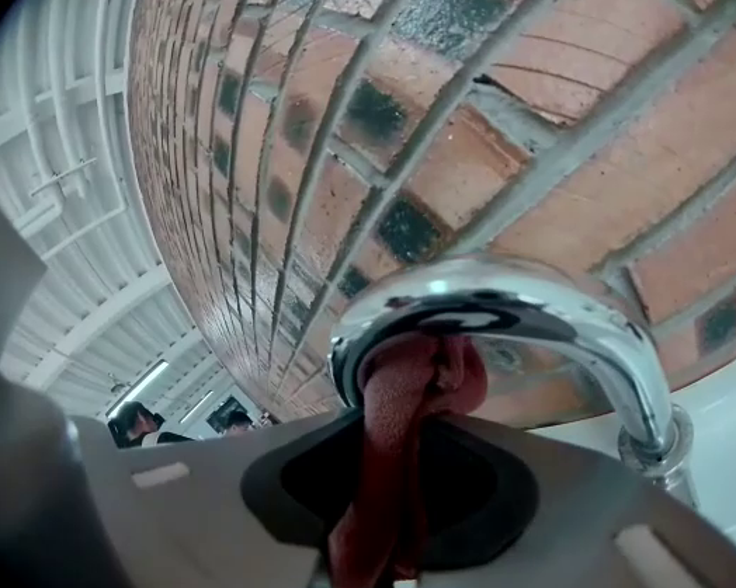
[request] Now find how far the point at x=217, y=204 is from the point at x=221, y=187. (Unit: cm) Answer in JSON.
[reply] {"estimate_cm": 4}
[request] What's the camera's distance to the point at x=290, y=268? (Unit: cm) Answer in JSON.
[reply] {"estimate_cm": 25}
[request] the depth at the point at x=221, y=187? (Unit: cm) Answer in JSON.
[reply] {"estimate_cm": 25}
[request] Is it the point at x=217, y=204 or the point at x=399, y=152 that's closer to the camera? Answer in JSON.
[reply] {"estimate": "point at x=399, y=152"}
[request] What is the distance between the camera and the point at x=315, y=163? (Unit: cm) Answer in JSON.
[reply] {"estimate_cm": 15}
